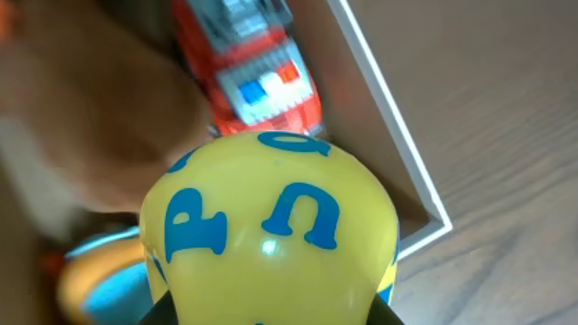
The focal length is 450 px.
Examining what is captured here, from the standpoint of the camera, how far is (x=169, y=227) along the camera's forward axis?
3.11 inches

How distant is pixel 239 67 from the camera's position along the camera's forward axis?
0.642ft

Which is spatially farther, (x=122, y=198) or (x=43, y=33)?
(x=122, y=198)

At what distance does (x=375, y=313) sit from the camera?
0.081 meters

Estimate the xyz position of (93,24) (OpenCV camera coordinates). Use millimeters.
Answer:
(-83, -59, 184)

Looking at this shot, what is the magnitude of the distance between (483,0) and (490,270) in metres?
0.177

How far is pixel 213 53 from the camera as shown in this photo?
0.193m

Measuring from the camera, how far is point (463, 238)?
29.8 centimetres

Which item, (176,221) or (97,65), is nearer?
(176,221)

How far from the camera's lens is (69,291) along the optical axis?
20.7cm

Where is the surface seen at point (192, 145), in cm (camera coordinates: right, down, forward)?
(-4.2, -0.7, 19.6)

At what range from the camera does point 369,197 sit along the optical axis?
0.280 feet

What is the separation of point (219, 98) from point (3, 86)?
88mm

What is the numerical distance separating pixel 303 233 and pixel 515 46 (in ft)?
0.947

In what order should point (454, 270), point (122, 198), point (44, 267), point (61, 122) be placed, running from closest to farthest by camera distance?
point (61, 122) < point (122, 198) < point (44, 267) < point (454, 270)

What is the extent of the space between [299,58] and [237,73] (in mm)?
29

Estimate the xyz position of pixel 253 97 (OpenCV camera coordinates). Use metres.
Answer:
(-0.016, -0.029, 0.196)

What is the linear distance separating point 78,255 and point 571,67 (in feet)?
1.082

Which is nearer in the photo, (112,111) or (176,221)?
(176,221)

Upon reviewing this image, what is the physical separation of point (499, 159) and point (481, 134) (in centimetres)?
2.1

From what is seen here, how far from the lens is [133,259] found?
210 mm

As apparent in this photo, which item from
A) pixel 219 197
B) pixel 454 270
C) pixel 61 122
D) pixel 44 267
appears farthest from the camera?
pixel 454 270

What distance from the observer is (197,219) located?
0.251 feet
